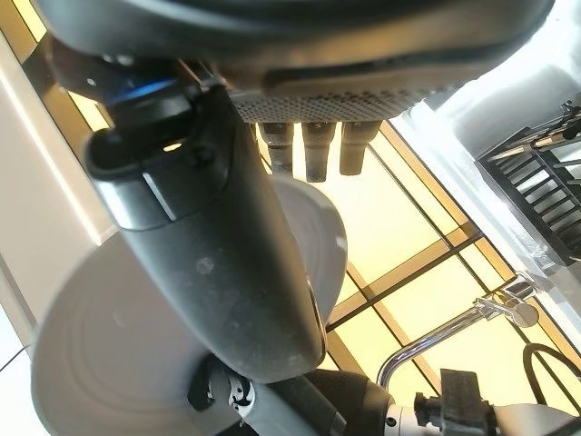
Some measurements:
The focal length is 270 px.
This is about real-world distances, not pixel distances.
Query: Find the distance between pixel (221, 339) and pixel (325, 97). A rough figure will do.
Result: 3 in.
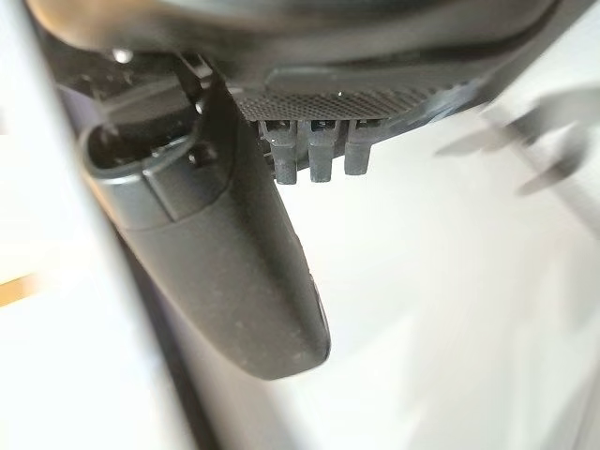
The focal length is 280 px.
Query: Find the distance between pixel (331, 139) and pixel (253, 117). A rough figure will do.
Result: 2 in.
